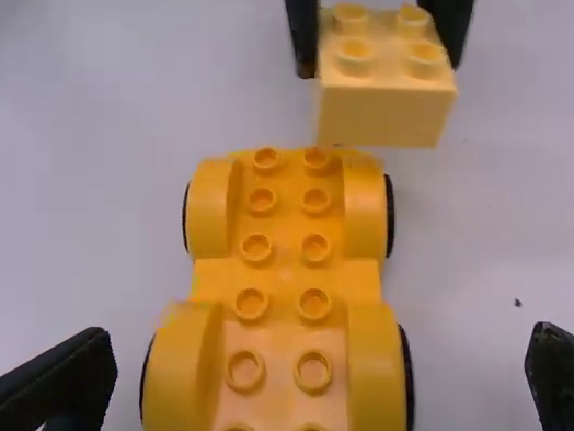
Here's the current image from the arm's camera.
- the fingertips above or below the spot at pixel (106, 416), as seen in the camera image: above
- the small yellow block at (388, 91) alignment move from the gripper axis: 1.5 cm right and 5.1 cm up
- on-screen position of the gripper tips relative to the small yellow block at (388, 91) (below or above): below
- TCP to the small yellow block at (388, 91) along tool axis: 2.6 cm
